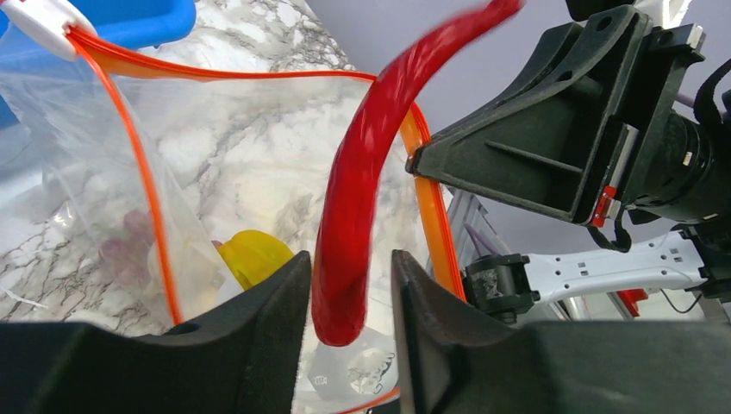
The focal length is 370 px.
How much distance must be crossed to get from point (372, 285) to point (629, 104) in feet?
1.207

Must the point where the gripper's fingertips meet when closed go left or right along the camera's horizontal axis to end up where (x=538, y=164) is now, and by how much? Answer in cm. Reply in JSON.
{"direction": "right", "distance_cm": 8.8}

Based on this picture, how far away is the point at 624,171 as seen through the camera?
0.172 meters

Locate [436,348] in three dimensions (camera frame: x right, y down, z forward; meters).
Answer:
(0.011, 0.022, 0.060)

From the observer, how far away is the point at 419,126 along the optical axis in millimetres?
168

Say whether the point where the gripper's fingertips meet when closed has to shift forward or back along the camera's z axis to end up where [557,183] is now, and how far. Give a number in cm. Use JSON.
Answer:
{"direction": "forward", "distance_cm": 3.2}

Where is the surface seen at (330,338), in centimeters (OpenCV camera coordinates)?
(-1.6, 5.3, 15.6)

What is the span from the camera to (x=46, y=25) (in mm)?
138

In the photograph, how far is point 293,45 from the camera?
0.569 meters

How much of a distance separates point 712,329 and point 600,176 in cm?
15.8

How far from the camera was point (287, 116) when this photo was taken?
0.499 metres

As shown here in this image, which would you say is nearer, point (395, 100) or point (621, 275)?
point (395, 100)

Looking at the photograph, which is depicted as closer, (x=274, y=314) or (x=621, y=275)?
(x=274, y=314)

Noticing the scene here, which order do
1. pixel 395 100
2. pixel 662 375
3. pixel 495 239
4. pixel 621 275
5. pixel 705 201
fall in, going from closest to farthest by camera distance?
pixel 662 375 → pixel 395 100 → pixel 705 201 → pixel 621 275 → pixel 495 239

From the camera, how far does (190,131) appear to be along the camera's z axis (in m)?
0.387

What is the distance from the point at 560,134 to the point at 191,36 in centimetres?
43.0

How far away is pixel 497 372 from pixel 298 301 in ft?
0.276

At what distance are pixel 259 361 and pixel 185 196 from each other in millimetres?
323

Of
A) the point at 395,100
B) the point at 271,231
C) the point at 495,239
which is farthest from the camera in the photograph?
the point at 495,239

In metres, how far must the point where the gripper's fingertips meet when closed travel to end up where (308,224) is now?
0.312

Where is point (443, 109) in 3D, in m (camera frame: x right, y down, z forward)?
(0.140, -0.192, 0.703)

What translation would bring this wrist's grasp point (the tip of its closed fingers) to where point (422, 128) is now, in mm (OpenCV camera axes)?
(32, -56, 20)

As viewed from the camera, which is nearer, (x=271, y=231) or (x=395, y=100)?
(x=395, y=100)

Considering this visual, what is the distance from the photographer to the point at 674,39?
0.161 metres

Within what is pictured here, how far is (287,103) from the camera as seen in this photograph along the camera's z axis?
0.509m

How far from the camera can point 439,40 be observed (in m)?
0.145

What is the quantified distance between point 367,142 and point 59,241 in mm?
272
